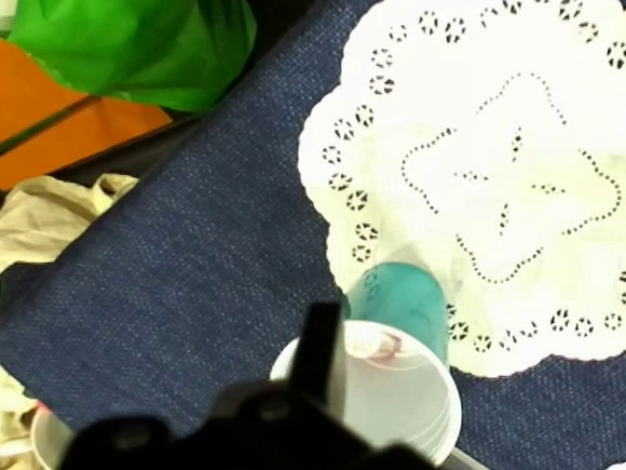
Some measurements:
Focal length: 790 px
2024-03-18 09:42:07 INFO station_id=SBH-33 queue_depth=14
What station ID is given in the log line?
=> SBH-33
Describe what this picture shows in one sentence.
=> A dark gripper reaches over a white cup and a teal object beside a lacy white doily on a dark blue woven surface, with green, orange and cream items off to the left.
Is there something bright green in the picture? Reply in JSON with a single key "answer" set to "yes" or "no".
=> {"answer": "yes"}
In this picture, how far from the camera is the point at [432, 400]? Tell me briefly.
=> Roughly 40.0 cm from the viewpoint.
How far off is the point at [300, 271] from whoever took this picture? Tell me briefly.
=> It's about 50.8 cm away.
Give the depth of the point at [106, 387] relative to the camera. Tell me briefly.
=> Estimated at 57.2 cm.
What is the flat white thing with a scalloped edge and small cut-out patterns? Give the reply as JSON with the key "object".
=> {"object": "doily"}
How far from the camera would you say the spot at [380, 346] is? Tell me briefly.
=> The spot at [380, 346] sits about 41.2 cm away.
